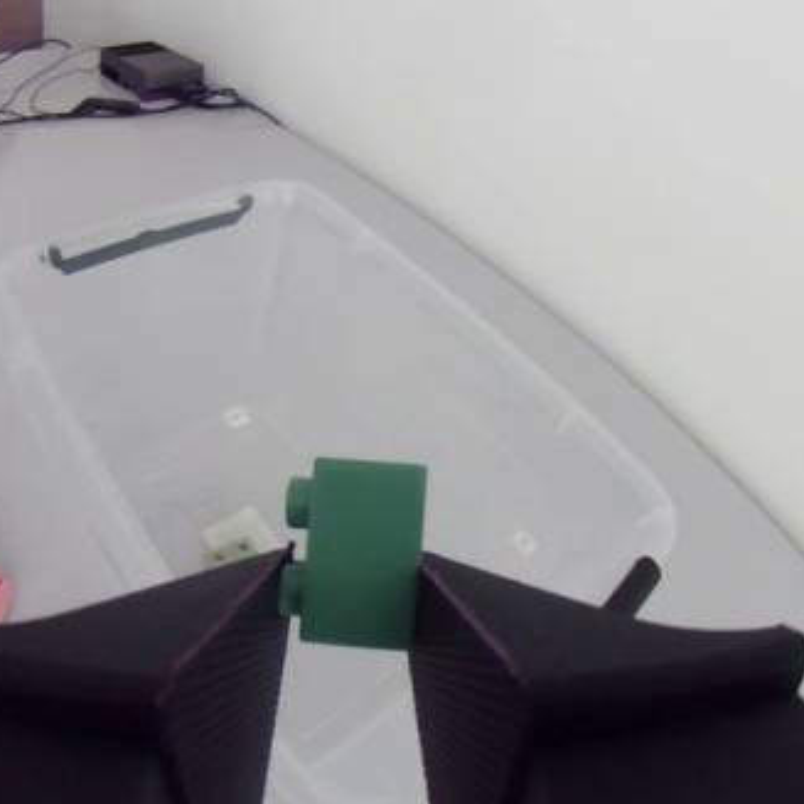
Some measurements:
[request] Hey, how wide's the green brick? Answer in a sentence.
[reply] I'd say 20 mm.
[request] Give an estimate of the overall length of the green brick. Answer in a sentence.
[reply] I'd guess 34 mm.
